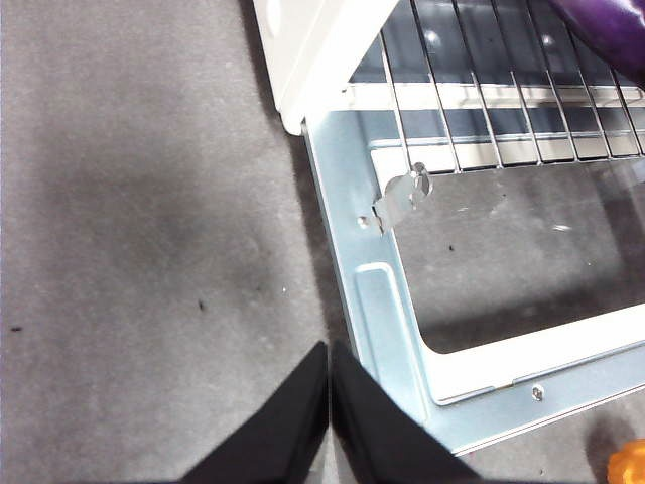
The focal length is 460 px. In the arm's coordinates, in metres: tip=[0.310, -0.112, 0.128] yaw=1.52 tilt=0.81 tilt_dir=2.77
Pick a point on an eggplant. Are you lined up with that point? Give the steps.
Eggplant: at (615, 30)
Going straight down, the gripper lands at: (263, 388)
Offset right in the picture ~ 0.170 m
Offset up in the picture ~ 0.187 m
Picture right, in the arm's axes = (cos(yaw), sin(yaw)) = (cos(1.52), sin(1.52)) = (0.051, 0.999)
Picture up, in the arm's axes = (-sin(yaw), cos(yaw)) = (-0.999, 0.051)
Move = offset right * picture right + offset up * picture up = 0.170 * (0.051, 0.999) + 0.187 * (-0.999, 0.051) = (-0.178, 0.179) m
Target = tip + move = (0.310, -0.112) + (-0.178, 0.179) = (0.132, 0.067) m
Distance to move = sqrt((-0.178)**2 + 0.179**2) = 0.252 m
Lined up (within 0.02 m)? 0.252 >= 0.02, so no
